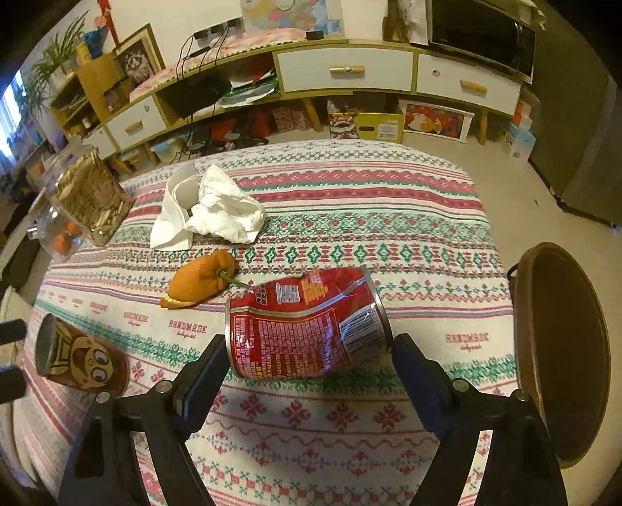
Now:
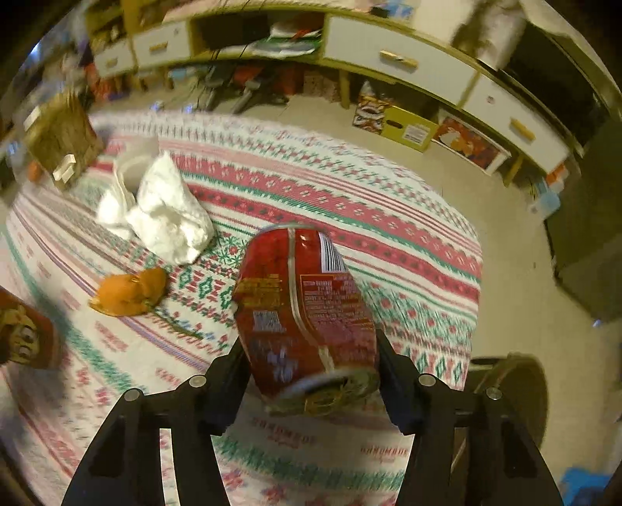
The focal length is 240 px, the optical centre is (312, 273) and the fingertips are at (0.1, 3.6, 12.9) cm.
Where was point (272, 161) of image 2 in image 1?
[288, 165]
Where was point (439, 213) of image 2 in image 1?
[424, 161]
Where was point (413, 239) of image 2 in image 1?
[413, 180]
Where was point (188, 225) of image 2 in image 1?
[245, 211]
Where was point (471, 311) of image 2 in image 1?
[481, 216]
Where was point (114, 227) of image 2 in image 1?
[171, 244]
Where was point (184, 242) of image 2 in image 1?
[244, 225]
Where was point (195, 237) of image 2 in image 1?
[254, 216]
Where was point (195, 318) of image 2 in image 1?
[268, 278]
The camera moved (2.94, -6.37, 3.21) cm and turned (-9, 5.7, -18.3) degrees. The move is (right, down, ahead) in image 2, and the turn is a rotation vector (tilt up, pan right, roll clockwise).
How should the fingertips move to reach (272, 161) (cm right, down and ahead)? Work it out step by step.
Same point in image 1: (288, 165)
Lens distortion: small
With the camera's turn undone = (288, 165) rotated by (9, -5.7, 18.3) degrees = (306, 109)
Parallax in y = 109 - 161 = -52 px
Pixels from centre = 109 - 273 = -164 px
Depth = (focal length × move down - pixels from centre × move ahead) / parallax = (240 × (-6.37) - (-164) × 3.21) / (-52) = (-1528.8 - (-526.44)) / (-52) = -1002.36 / (-52) = 19.3 cm
Right of the camera ≈ -3.5 cm
Down from the camera ≈ -10.0 cm
From the fingertips = (right, down, depth) - fingertips = (-3.5, -10.0, 19.3) - (0.1, 3.6, 12.9) = (-3.6, -13.6, 6.4) cm
Would closing now pinch that exact spot? no
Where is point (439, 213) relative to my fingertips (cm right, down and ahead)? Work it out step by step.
Same point in image 1: (424, 161)
Lens distortion: too large to triangulate
Depth by eye ≈ 18.6 cm
Right of the camera ≈ 11.1 cm
Down from the camera ≈ -5.3 cm
From the fingertips = (right, down, depth) - fingertips = (11.1, -5.3, 18.6) - (0.1, 3.6, 12.9) = (11.0, -8.9, 5.7) cm
Would closing now pinch that exact spot? no
